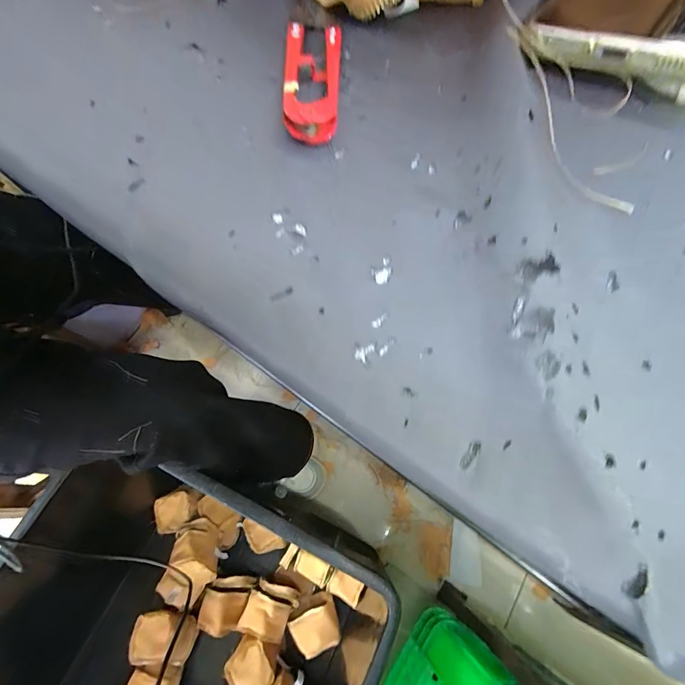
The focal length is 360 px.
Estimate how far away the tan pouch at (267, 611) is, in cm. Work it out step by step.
Edges: (286, 585), (263, 641)
Actual size ≈ 10.8 cm
Apparent size = √((286 − 263)² + (641 − 585)²) = 61 px
Distance = focal length × actual size / apparent size = 360 × 10.8 / 61 = 63.7 cm
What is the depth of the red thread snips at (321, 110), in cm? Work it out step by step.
Edges: (327, 26), (319, 145)
Actual size ≈ 5.1 cm
Apparent size = √((327 − 319)² + (145 − 26)²) = 119 px
Distance = focal length × actual size / apparent size = 360 × 5.1 / 119 = 15.4 cm
